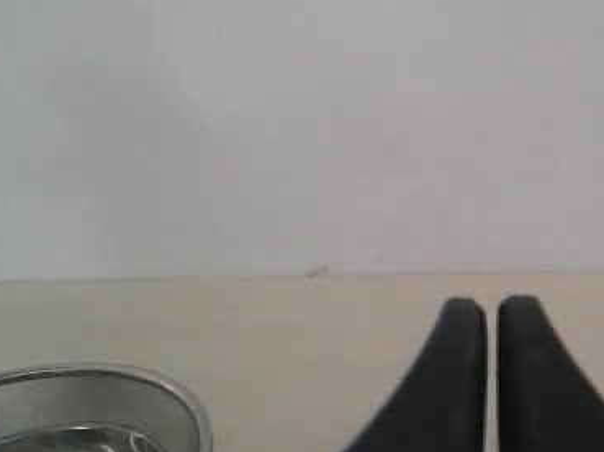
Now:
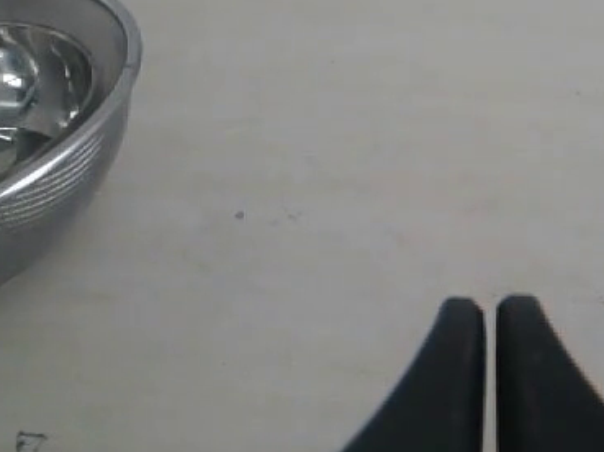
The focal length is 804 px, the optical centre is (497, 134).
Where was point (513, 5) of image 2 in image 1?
hidden
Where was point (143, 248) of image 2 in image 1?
out of view
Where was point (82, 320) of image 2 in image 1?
out of view
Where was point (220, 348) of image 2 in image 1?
out of view
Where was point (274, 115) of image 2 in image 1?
out of view
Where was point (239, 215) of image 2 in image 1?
out of view
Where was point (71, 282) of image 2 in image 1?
out of view
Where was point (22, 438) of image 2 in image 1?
out of view
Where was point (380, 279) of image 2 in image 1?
out of view
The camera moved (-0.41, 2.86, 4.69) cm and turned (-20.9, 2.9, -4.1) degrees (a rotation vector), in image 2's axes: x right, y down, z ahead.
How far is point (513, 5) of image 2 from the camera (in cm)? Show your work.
In image 1: hidden, so can't triangulate
Depth ≈ 53.8 cm
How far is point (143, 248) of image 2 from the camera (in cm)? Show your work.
In image 1: out of view, so can't triangulate
Depth ≈ 34.5 cm
